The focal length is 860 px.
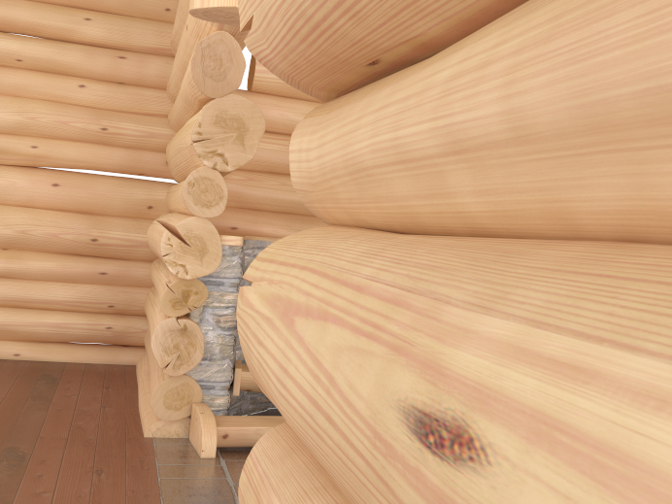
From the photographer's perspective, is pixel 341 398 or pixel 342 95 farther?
pixel 342 95

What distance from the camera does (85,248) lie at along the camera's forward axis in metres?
9.09

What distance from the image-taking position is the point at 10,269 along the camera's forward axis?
8.95 metres

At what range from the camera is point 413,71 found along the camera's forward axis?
1410 millimetres

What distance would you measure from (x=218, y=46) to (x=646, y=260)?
4937mm

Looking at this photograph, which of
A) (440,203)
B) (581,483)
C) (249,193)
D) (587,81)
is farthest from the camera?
(249,193)

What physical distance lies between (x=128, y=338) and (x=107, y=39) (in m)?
3.10

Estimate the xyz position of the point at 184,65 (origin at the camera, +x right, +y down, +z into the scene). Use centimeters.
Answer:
(-122, -150, 702)

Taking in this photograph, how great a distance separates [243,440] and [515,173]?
5357 millimetres

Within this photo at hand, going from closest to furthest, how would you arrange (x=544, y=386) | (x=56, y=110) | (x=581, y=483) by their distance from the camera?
(x=581, y=483)
(x=544, y=386)
(x=56, y=110)

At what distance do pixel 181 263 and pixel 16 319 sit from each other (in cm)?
350

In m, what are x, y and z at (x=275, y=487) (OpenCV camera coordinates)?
(-0.12, 0.46, 1.70)

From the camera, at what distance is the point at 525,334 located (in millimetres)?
688

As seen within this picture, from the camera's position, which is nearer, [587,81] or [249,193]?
[587,81]

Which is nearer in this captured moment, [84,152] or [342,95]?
[342,95]

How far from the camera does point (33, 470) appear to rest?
5338 millimetres

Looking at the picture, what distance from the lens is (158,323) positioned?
20.5ft

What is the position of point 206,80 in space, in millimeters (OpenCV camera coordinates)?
(-831, -1106, 5617)

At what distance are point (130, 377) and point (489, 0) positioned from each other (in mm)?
7878

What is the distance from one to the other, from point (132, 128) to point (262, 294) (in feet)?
25.4

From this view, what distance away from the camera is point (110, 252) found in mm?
9157

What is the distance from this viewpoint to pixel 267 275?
69.3 inches

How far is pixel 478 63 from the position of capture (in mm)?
1055
